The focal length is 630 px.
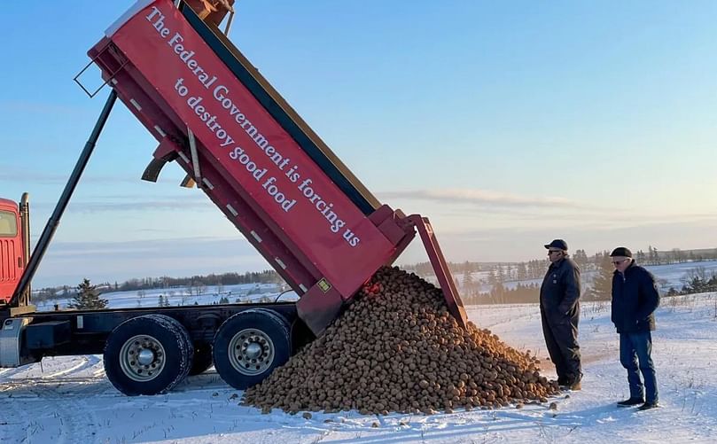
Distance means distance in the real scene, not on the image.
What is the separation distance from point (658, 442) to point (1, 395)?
25.9 feet

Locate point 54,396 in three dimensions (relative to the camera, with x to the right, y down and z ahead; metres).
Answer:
(-3.93, 2.26, 8.10)

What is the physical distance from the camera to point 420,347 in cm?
668

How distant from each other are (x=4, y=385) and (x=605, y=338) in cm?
943

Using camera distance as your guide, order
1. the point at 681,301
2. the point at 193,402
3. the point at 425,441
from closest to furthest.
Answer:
the point at 425,441 → the point at 193,402 → the point at 681,301

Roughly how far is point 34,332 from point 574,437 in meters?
6.89

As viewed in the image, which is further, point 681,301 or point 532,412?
point 681,301

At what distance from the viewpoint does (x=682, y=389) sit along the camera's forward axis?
659cm

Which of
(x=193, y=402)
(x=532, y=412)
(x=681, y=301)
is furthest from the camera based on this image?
(x=681, y=301)

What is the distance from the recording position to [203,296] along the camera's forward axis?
104ft

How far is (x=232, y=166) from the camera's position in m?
7.44

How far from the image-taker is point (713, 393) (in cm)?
630

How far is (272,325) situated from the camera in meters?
7.52

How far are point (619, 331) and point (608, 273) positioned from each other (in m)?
30.9

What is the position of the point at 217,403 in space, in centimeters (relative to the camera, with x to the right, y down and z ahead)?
(-155, 200, 690)

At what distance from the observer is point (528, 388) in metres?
6.60

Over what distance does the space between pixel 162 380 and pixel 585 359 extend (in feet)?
18.8

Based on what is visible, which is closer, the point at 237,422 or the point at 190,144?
the point at 237,422

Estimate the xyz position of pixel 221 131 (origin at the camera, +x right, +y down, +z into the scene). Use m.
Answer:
(-1.64, -1.08, 7.46)

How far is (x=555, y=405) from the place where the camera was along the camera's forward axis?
6.12 meters

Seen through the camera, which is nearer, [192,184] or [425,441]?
[425,441]

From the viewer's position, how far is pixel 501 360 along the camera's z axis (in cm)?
687

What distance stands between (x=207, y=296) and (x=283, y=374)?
1001 inches
